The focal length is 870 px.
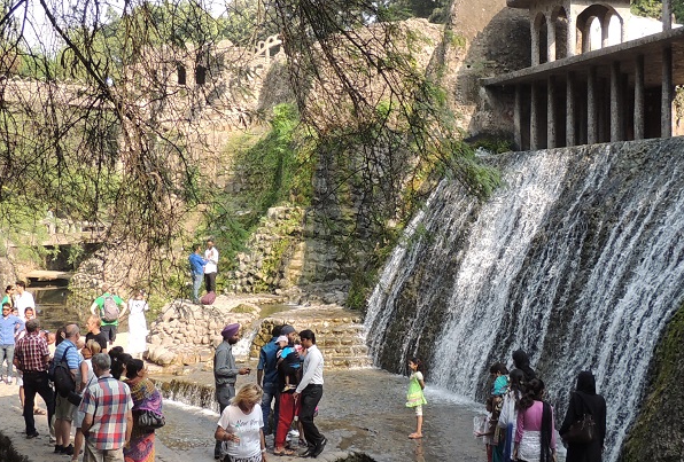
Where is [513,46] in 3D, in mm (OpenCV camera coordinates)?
(4152, -4486, 20863)

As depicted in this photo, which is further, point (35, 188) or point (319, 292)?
point (319, 292)

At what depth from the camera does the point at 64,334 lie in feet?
28.8

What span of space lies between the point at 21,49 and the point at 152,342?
34.6 feet

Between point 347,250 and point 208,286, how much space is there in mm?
3073

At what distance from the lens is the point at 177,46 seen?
4918mm

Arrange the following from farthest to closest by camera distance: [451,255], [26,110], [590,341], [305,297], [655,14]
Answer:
[655,14] → [305,297] → [451,255] → [590,341] → [26,110]

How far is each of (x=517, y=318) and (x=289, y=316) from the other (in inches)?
193

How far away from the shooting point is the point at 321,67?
489 centimetres

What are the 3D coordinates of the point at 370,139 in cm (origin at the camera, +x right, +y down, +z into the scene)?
(15, -49, 454)

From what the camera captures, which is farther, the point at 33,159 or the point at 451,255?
the point at 451,255

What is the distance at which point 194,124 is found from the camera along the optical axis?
5493 millimetres

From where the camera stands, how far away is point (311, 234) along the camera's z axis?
1904cm

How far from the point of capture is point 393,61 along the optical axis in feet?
14.7

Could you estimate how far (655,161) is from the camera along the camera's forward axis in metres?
12.4

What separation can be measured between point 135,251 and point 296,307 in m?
12.5

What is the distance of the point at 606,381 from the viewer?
995 centimetres

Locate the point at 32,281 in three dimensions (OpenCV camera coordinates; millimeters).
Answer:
(-10481, 1690, 29347)

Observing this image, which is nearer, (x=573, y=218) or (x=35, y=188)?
(x=35, y=188)

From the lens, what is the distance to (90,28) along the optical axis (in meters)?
4.82

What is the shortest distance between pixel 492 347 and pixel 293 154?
9163 mm

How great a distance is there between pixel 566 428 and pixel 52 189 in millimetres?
4251

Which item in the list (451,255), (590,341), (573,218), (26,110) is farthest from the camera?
(451,255)
